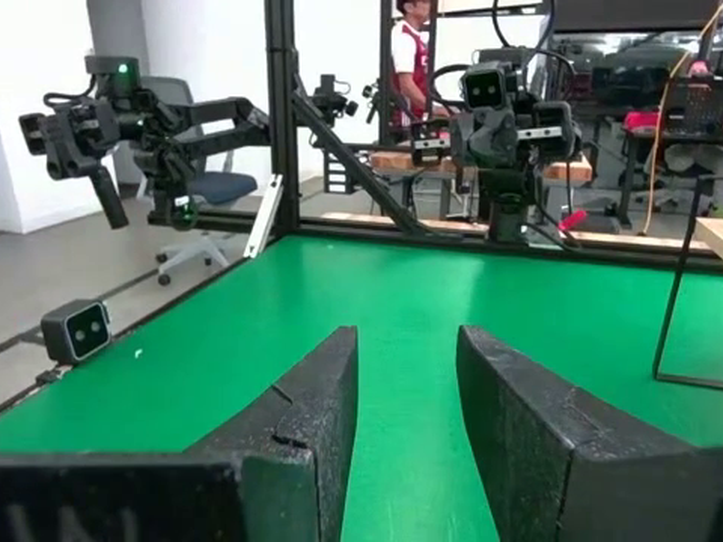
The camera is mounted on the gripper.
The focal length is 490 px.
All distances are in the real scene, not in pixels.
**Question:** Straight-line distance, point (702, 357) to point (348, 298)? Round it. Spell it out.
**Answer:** Sixteen inches

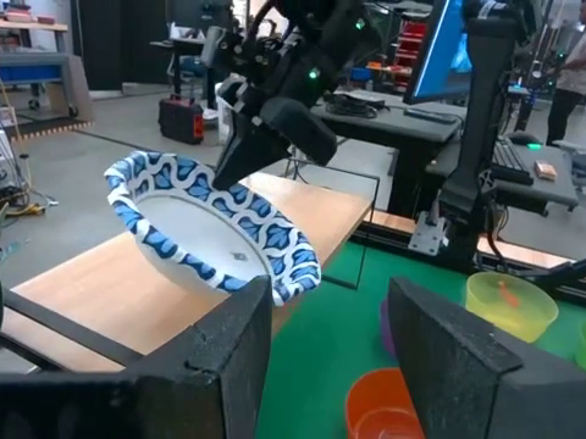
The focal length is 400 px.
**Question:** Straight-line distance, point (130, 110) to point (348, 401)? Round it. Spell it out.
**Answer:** Two hundred sixteen inches

